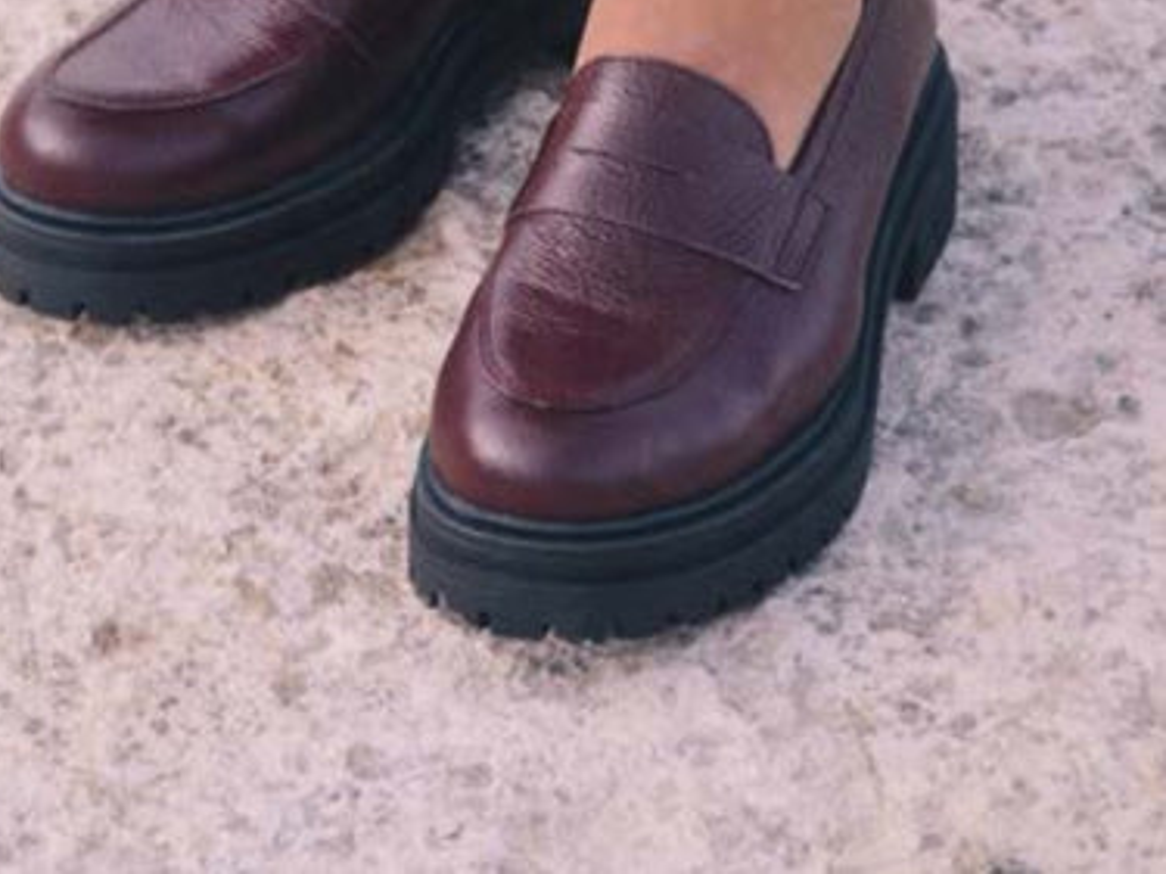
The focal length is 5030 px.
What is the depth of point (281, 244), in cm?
140.9
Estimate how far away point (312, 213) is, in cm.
140.9
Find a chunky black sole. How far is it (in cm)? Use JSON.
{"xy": [300, 203], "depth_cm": 140.5}
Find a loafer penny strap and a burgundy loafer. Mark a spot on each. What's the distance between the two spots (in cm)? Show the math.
Loafer penny strap: pixel (688, 206), depth ≈ 131.1 cm
Burgundy loafer: pixel (685, 334), depth ≈ 129.6 cm
Gap across the image ≈ 3.2 cm
Depth gap = 131.1 − 129.6 = 1.5 cm
Distance = √(gap across the image² + depth gap²) = √(3.2² + 1.5²) = 3.5 cm
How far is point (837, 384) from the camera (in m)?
1.318
